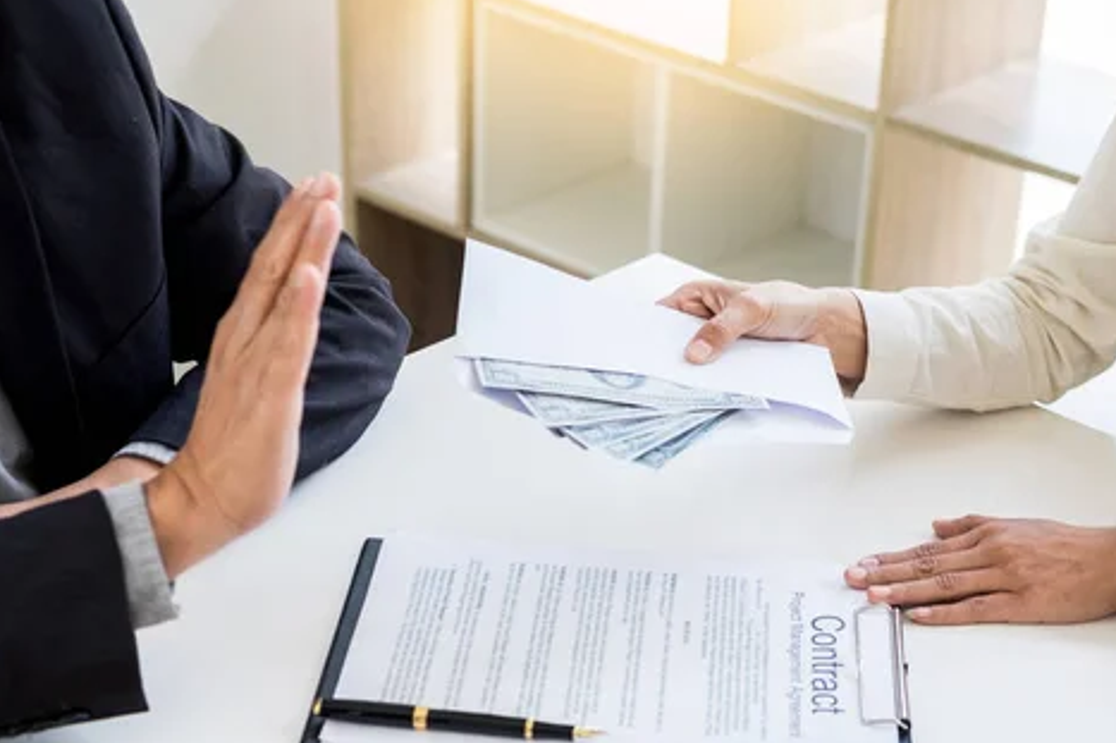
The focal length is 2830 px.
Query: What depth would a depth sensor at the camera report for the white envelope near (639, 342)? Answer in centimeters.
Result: Seen from the camera, the white envelope near (639, 342) lies at a depth of 159cm.
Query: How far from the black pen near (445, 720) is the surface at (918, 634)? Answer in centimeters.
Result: The surface at (918, 634) and the black pen near (445, 720) are 26cm apart.
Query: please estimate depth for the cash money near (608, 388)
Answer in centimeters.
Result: Relative to the camera, the cash money near (608, 388) sits at a depth of 153cm.
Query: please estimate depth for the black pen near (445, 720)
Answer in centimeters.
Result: The black pen near (445, 720) appears at a camera distance of 135cm.
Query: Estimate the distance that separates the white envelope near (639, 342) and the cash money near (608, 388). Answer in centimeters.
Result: The vector from the white envelope near (639, 342) to the cash money near (608, 388) has a length of 7cm.
